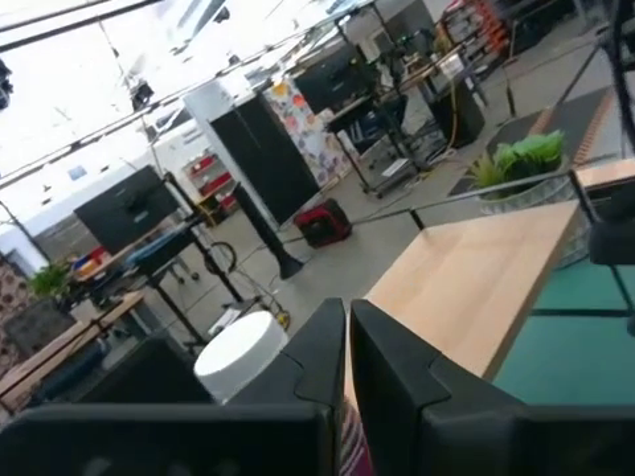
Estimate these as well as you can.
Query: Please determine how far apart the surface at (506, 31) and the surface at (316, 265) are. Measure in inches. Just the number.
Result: 121.9
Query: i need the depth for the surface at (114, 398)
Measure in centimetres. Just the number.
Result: 233.1
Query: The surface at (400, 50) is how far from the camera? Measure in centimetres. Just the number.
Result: 422.8
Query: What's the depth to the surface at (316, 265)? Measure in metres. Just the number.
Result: 3.900
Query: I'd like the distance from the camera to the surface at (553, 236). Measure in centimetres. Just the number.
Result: 39.4
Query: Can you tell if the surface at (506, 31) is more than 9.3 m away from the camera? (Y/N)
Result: N
